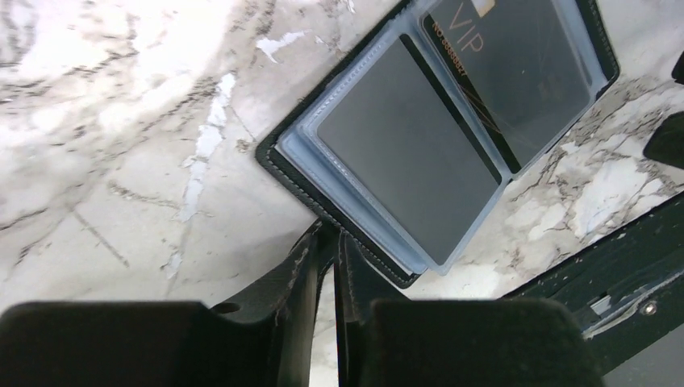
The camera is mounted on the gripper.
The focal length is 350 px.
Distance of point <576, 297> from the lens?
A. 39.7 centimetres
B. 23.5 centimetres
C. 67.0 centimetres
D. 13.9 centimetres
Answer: B. 23.5 centimetres
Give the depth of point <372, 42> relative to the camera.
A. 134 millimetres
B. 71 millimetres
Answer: A. 134 millimetres
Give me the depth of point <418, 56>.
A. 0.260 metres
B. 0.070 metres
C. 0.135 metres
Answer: C. 0.135 metres
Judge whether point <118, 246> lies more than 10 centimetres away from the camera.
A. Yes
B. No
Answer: A. Yes
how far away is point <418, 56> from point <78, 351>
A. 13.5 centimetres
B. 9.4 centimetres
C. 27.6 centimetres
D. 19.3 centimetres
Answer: A. 13.5 centimetres
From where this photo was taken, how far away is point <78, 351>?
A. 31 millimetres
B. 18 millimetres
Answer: A. 31 millimetres
